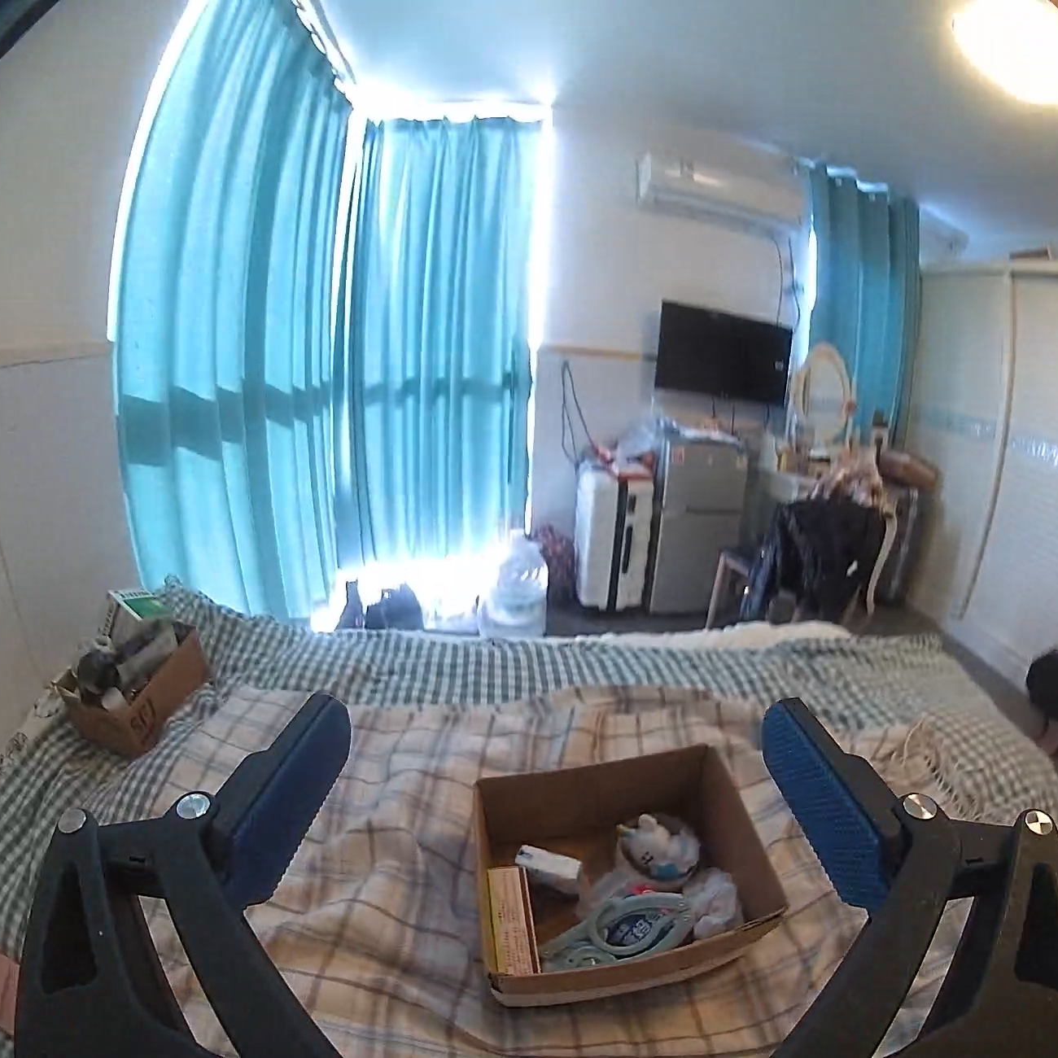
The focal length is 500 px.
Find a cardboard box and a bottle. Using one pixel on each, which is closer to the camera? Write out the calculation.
Cardboard box: pixel (571, 810), depth ≈ 42.4 cm
Bottle: pixel (513, 608), depth ≈ 188.8 cm
Compare the depths: 42.4 < 188.8
Answer: cardboard box
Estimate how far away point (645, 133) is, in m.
1.788
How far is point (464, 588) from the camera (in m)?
2.281
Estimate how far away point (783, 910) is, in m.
0.262
